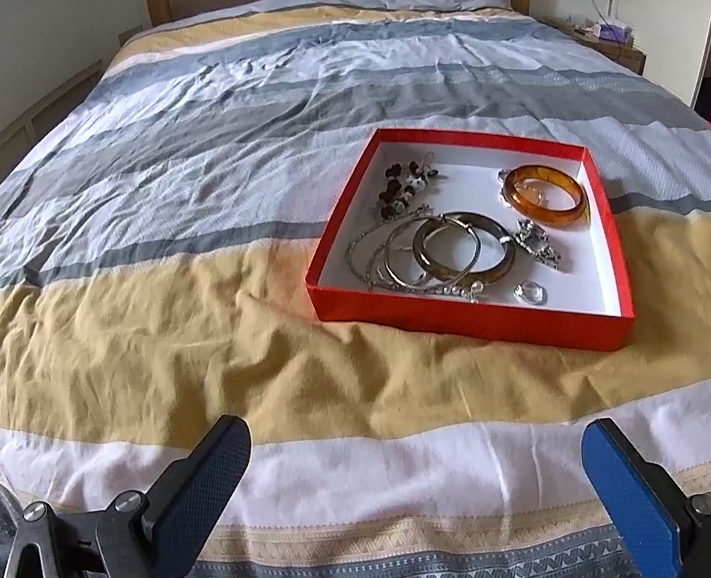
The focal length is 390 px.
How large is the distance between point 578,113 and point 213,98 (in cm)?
61.5

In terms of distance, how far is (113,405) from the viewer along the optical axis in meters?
0.225

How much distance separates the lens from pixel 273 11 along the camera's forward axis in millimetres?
1204

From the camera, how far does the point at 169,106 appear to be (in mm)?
665

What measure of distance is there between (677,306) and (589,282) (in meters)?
0.073

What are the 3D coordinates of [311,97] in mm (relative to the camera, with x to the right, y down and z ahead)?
(-75, -293, 550)

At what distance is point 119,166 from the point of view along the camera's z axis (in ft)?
1.657

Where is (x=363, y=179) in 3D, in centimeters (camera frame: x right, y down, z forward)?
(0.5, -9.3, 32.4)

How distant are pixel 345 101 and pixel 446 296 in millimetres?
384

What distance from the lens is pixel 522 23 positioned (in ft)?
3.122

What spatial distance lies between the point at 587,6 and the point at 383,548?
7.368ft

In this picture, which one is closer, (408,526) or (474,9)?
(408,526)

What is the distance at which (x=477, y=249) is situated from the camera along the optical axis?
0.273 meters

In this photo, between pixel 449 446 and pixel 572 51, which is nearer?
pixel 449 446

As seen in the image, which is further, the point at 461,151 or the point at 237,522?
the point at 461,151

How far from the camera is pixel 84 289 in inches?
12.70

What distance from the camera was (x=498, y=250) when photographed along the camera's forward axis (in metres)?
0.279
